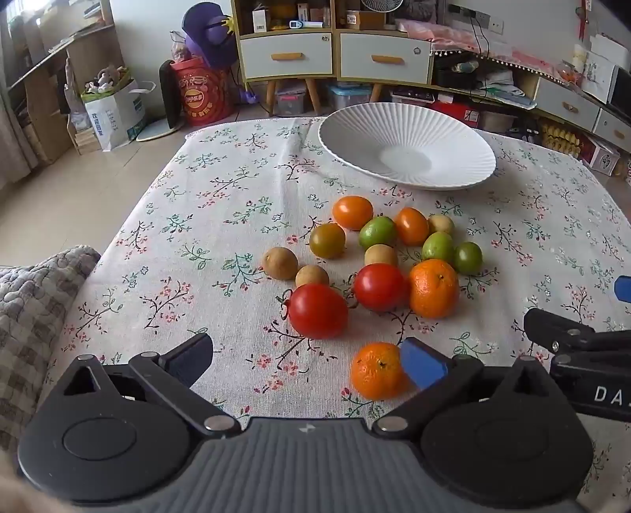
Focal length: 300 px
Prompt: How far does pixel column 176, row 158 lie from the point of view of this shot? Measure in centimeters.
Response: 38.4 cm

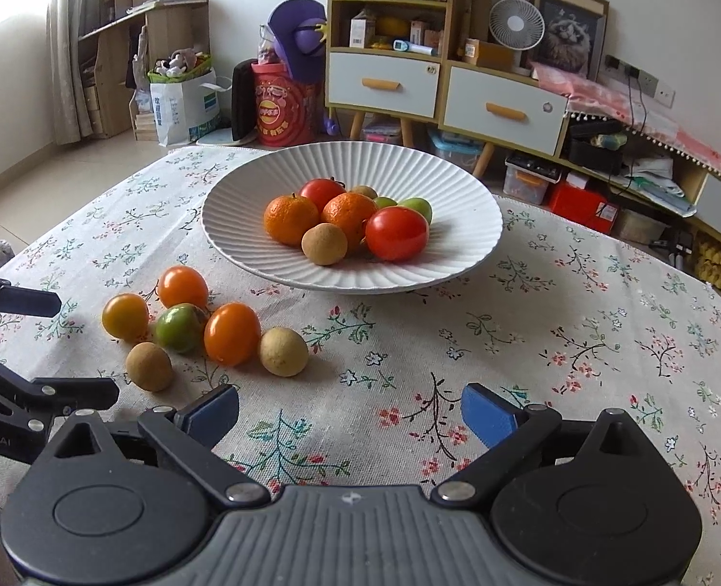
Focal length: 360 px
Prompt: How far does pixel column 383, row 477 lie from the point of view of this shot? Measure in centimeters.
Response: 14.1 cm

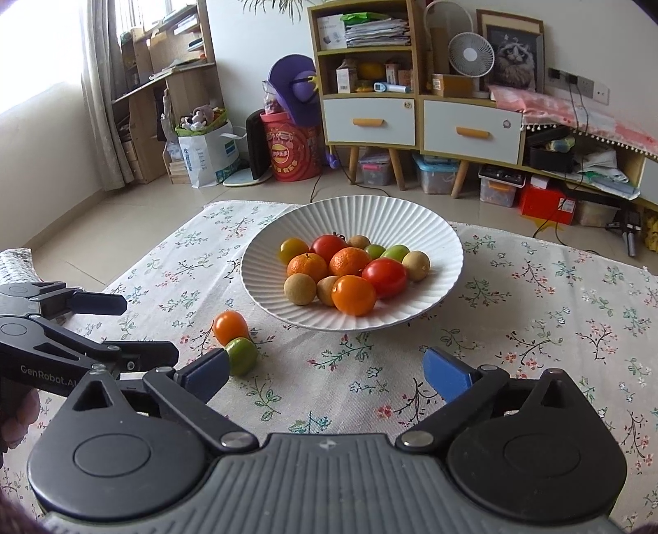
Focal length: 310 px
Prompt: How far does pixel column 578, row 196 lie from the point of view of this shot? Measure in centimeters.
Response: 80.9 cm

